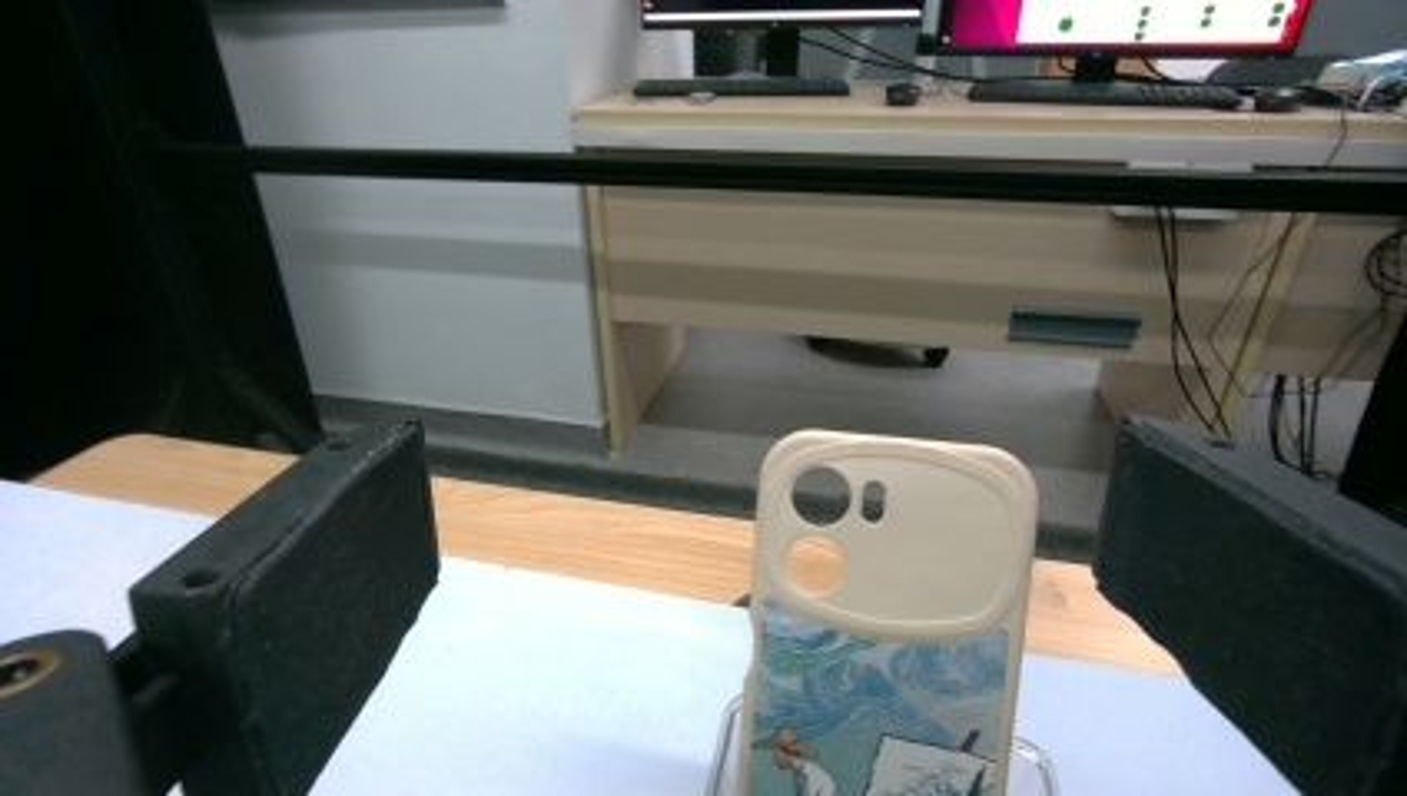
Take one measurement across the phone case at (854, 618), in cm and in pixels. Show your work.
Physical span ~ 7.8 cm
Edge pixels: (756, 611), (1024, 631)
Span in the image = sqrt((1024 - 756)**2 + (631 - 611)**2) = 269 px
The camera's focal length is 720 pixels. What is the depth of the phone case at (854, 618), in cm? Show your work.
Depth = focal length * physical span / span in the image = 720 * 7.8 / 269 = 20.9 cm
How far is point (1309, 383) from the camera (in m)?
1.26
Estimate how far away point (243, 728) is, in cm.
6.0
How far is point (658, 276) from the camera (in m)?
1.46
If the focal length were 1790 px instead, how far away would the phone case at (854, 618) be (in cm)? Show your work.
Depth = focal length * physical span / span in the image = 1790 * 7.8 / 269 = 51.9 cm
